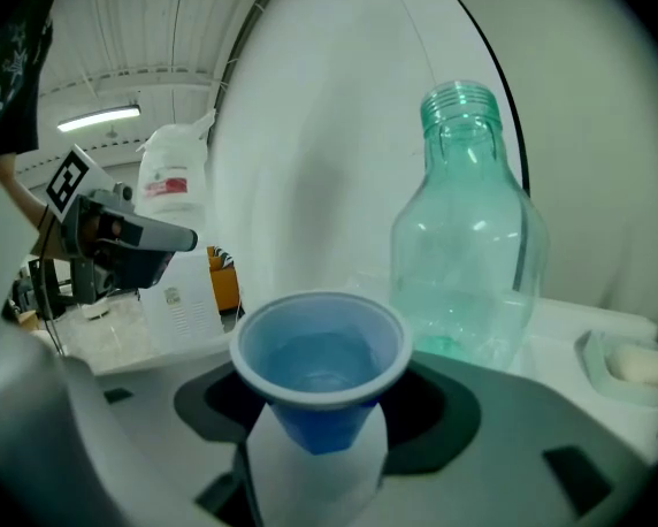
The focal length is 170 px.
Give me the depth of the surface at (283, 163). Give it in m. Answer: 0.526 metres
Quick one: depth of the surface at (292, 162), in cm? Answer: 48.1 centimetres
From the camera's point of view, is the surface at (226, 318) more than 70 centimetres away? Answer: yes
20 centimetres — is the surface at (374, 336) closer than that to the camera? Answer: yes
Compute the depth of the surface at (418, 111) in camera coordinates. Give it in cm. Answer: 20.0 centimetres
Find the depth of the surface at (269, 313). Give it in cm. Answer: 8.7 centimetres
